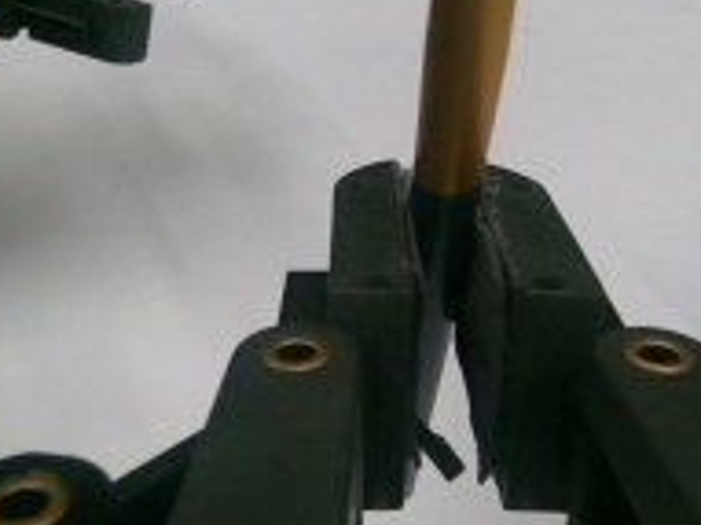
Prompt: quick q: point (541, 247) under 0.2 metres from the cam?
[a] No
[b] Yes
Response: [b] Yes

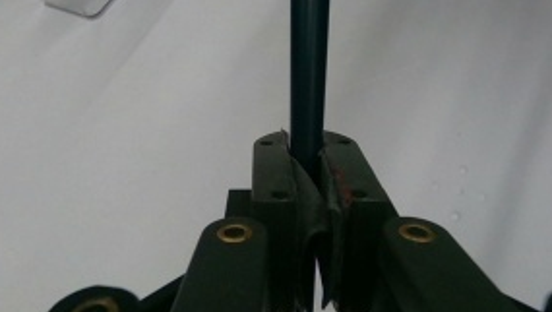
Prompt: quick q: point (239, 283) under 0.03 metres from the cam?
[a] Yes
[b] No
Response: [b] No

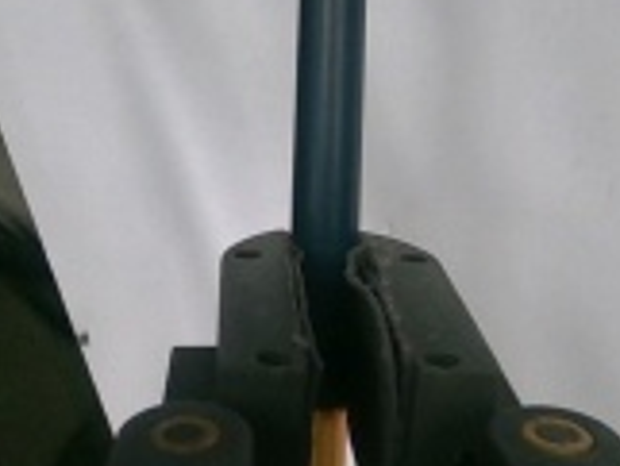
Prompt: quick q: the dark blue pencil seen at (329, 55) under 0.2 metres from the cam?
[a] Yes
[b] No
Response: [a] Yes

